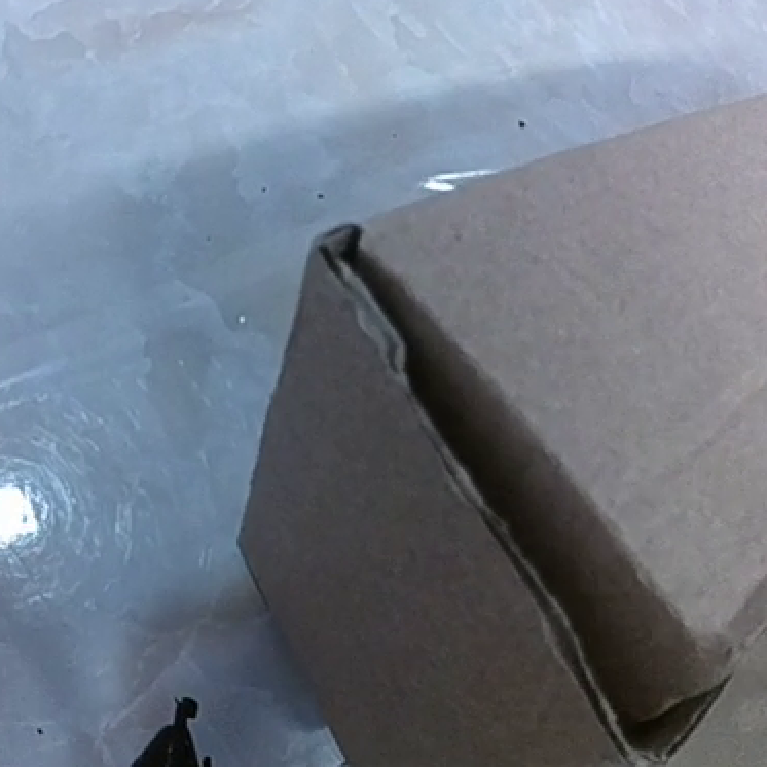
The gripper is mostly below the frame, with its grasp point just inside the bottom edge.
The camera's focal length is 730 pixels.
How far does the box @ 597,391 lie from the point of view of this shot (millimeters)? 56 millimeters
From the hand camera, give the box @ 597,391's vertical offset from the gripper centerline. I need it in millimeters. 63 millimeters up
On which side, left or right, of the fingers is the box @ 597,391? right
